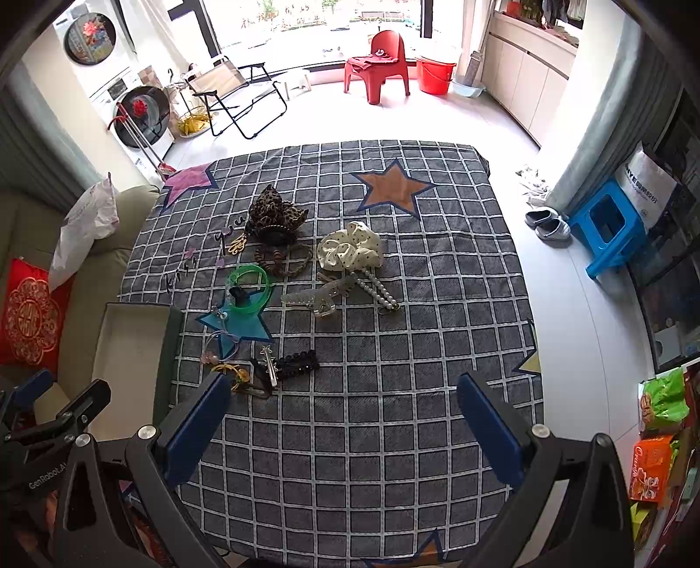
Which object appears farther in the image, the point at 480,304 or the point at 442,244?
the point at 442,244

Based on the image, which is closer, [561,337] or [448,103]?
[561,337]

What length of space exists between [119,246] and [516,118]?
2389 millimetres

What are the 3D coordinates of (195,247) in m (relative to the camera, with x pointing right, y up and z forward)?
(-0.276, 0.096, 0.446)

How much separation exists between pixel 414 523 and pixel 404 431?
0.446 ft

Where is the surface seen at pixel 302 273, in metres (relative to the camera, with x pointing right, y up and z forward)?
(-0.061, 0.037, 0.400)

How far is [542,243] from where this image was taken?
101.0cm

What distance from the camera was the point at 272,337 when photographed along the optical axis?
36.4cm

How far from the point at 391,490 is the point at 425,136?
5.543ft

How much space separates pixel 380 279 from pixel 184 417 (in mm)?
335

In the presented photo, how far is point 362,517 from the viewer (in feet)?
0.845

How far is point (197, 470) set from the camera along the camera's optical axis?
0.960ft

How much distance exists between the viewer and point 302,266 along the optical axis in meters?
0.398

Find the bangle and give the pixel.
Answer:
[250, 289]

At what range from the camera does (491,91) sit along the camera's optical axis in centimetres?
148.3

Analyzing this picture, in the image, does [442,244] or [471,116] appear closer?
[442,244]

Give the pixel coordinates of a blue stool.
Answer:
(610, 227)

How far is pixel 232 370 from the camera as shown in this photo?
1.142ft

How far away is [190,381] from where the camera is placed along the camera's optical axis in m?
0.347
